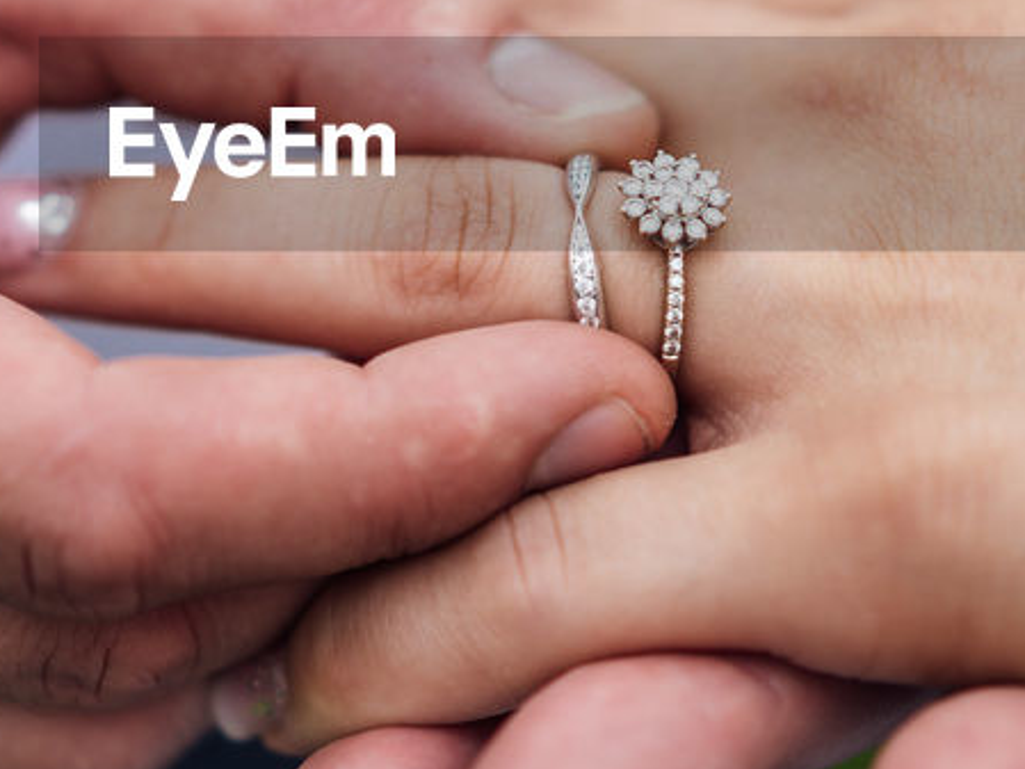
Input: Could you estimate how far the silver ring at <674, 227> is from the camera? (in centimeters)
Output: The z-distance from the camera to the silver ring at <674, 227> is 24.2 cm.
